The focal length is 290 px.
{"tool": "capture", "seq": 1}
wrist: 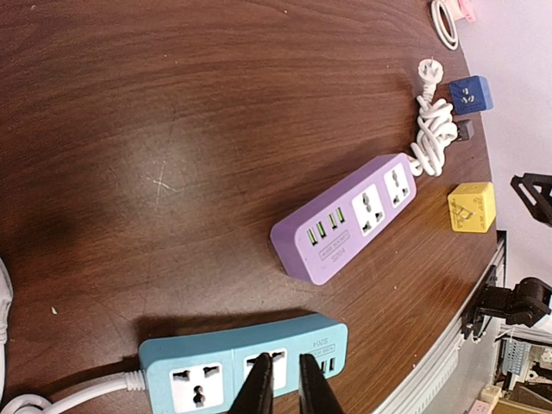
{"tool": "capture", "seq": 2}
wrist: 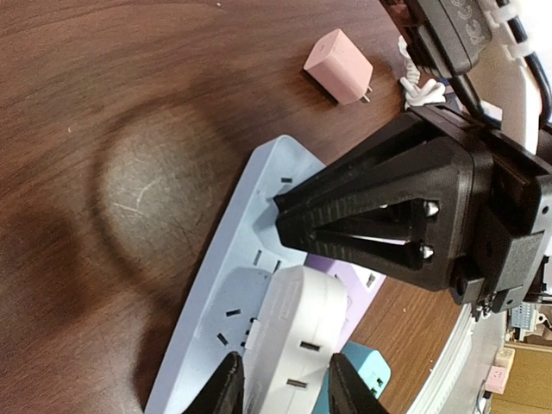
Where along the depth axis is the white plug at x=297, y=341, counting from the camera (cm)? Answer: about 8.8 centimetres
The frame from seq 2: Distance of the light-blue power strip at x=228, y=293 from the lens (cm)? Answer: about 12.5 centimetres
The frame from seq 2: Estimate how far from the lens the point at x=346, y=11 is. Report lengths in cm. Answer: about 23.2 centimetres
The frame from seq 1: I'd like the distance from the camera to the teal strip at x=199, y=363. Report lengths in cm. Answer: about 15.5 centimetres
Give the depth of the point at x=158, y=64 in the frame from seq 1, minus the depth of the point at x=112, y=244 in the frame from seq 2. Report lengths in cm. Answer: 4.7 centimetres
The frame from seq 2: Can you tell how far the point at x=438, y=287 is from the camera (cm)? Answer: about 11.3 centimetres
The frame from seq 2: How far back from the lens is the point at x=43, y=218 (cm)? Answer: about 9.9 centimetres
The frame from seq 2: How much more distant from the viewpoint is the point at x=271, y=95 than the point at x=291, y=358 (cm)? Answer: about 8.9 centimetres
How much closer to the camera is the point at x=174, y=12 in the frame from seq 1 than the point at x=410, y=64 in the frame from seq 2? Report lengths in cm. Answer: 9.2 centimetres
